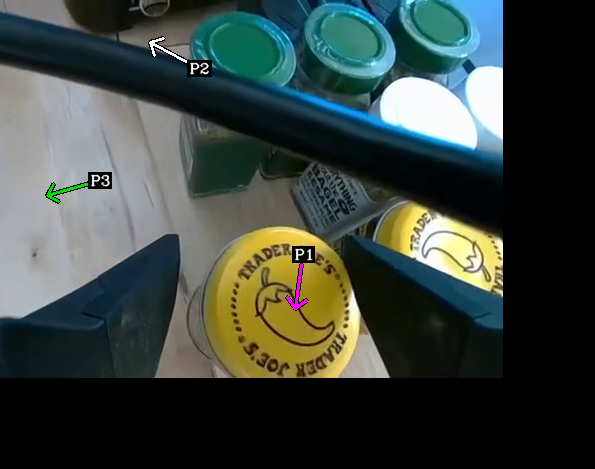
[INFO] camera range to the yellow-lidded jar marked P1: 9.7 centimetres
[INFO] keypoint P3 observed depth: 24.3 centimetres
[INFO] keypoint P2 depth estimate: 32.0 centimetres
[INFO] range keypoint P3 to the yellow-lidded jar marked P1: 22.3 centimetres
